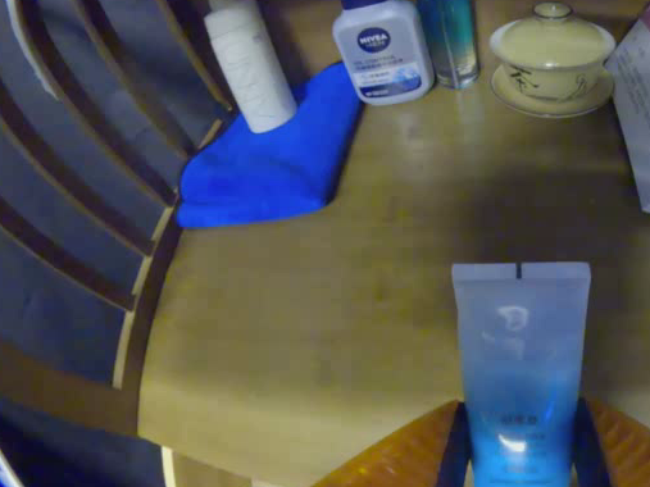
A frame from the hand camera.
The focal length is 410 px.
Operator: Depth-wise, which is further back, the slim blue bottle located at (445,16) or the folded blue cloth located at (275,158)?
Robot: The folded blue cloth.
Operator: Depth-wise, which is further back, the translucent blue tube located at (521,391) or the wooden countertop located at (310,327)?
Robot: The wooden countertop.
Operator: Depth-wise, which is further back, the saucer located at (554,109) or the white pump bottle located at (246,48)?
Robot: The white pump bottle.
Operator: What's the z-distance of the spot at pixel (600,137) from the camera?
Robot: 212 mm.
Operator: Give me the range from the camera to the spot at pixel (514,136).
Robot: 242 mm.
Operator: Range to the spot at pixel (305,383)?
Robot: 217 mm.
